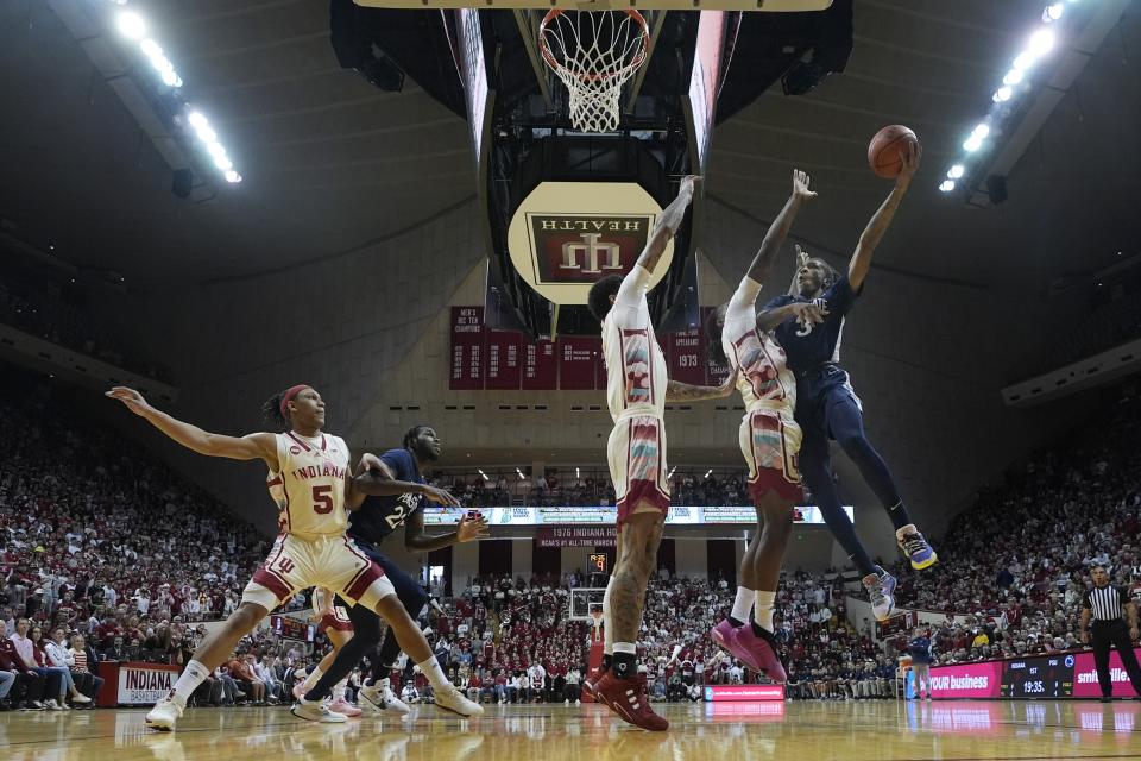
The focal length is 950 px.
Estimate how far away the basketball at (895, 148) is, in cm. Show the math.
Edges: (892, 124), (892, 179)
Physical span ≈ 29.1 cm
Span in the image = 179 - 124 = 55 px
Distance from the camera = focal length · physical span / span in the image = 950 · 29.1 / 55 = 502.6 cm
